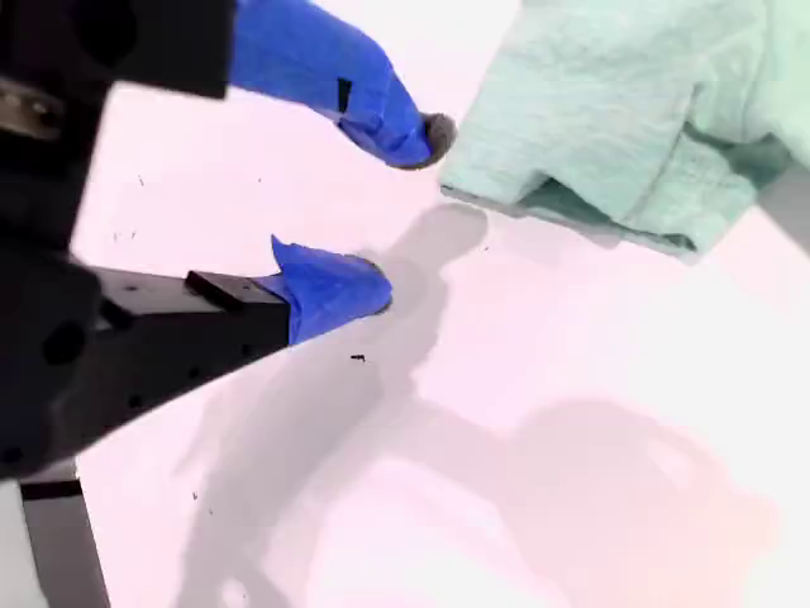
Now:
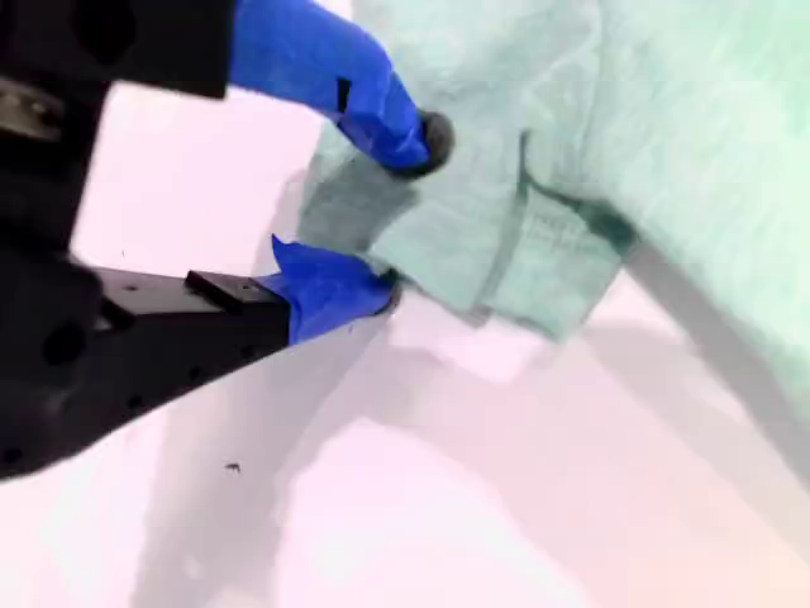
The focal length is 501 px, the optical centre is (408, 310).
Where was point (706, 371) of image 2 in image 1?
out of view
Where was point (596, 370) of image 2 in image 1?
[725, 285]
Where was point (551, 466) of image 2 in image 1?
[674, 364]
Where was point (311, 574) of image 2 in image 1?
[417, 462]
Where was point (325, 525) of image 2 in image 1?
[437, 418]
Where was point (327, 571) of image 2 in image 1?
[434, 459]
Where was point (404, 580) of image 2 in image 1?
[515, 464]
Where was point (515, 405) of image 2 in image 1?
[645, 314]
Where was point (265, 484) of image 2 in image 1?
[377, 383]
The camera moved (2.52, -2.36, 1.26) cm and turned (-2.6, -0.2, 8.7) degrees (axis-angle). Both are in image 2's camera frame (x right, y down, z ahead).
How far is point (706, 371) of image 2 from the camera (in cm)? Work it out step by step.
Match in image 1: out of view, so can't triangulate
Depth by eye ≈ 6.1 cm
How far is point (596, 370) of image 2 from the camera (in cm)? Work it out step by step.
Match in image 1: (725, 285)
Lens distortion: small
Corrected for the turn = (725, 285) rotated by (2.6, 0.2, -8.7) degrees = (720, 214)
Shift in y = 214 - 370 = -156 px
Pixels from centre = 214 - 310 = -96 px
Depth = (focal length * move down - pixels from centre * move ahead) / shift = (501 * (-2.36) - (-96) * 1.26) / (-156) = (-1182.36 - (-120.96)) / (-156) = -1061.4 / (-156) = 6.8 cm
